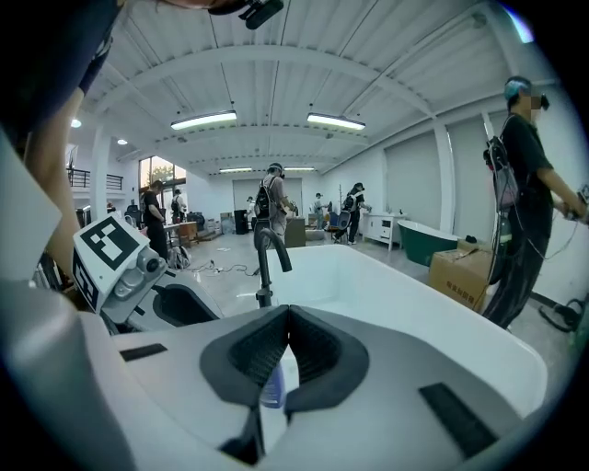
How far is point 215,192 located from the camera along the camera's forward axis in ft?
15.690

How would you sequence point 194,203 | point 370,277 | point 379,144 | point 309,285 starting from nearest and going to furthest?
point 370,277 → point 309,285 → point 379,144 → point 194,203

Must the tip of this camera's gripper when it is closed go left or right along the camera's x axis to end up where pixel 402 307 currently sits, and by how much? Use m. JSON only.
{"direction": "right", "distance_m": 0.569}

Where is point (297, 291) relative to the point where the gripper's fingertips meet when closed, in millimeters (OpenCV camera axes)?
(62, 403, 1073)

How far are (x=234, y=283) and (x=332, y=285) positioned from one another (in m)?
1.266

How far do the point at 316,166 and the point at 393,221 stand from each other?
136.42 inches

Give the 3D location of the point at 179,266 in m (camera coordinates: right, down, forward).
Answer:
(-2.024, 0.490, 2.112)

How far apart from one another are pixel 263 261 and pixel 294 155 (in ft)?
16.209

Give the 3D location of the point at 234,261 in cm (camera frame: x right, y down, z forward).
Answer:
(-109.7, 43.0, 254.4)

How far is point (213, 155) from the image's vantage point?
371.3 cm

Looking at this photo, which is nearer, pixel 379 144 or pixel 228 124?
pixel 228 124

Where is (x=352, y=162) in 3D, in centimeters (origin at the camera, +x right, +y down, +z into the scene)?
(215.0, -269.7, 428.3)

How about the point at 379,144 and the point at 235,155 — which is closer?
the point at 379,144

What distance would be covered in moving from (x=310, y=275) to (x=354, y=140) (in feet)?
12.437

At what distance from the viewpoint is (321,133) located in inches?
112.74

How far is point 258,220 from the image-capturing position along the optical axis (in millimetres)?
1905

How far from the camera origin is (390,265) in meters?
2.031

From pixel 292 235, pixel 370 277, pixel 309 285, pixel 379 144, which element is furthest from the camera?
pixel 379 144

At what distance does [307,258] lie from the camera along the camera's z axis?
116.7cm

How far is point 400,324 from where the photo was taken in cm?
54.7

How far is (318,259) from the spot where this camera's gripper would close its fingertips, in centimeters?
110.8

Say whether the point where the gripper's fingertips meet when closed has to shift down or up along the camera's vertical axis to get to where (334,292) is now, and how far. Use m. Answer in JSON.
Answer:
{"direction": "down", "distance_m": 0.437}

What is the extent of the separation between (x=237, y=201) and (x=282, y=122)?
125.57 inches

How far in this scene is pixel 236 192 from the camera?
4.827m

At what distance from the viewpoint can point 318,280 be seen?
1.192 metres

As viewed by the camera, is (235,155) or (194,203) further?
(194,203)

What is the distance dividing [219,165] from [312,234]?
3.912 m
